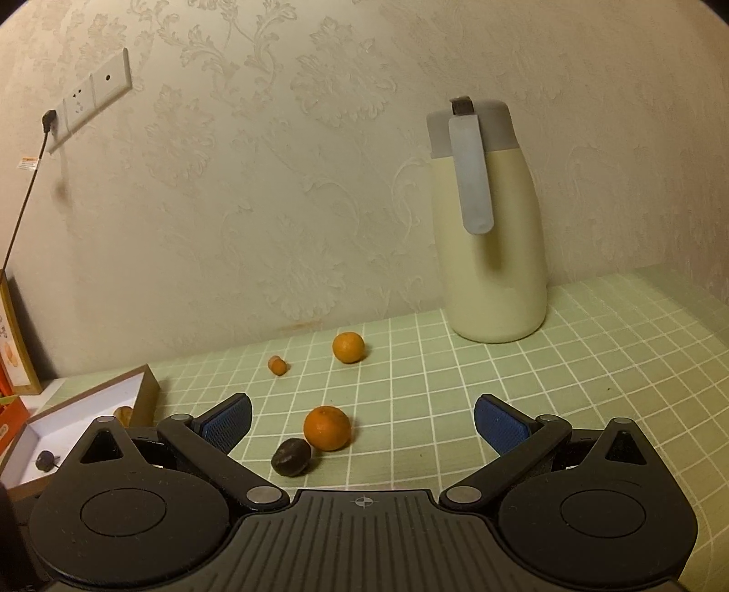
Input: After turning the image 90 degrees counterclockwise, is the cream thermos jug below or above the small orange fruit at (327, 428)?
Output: Above
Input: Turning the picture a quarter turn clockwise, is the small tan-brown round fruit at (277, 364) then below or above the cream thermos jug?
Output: Above
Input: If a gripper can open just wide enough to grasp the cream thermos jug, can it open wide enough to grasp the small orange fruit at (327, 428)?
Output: Yes
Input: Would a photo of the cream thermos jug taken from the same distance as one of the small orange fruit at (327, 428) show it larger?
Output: Yes
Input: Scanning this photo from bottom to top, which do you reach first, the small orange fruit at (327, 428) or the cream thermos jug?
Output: The small orange fruit
